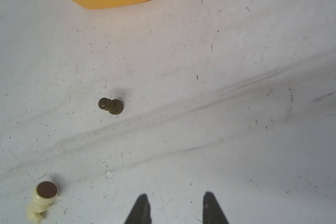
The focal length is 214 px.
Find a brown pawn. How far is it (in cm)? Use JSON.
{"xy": [111, 105], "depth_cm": 21.7}
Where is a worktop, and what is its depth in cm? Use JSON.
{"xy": [306, 58], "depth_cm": 18.4}
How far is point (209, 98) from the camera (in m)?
0.20
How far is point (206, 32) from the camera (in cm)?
22.2
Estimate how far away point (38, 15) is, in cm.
32.2
